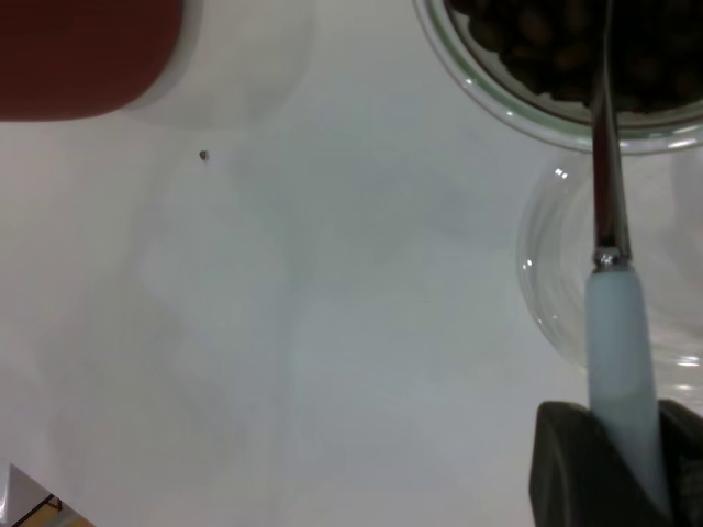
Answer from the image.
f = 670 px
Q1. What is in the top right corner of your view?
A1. It is a clear glass container filled with dark brown beans.

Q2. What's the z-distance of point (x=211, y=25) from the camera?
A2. 0.253 m

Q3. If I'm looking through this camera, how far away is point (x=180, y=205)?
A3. 0.288 m

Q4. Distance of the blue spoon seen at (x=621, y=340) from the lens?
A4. 0.108 m

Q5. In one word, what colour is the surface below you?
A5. White

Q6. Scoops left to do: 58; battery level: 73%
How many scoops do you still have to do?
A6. 58 scoops

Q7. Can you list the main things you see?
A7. Utensil, bowl of dark beans, clear glass dish, red object

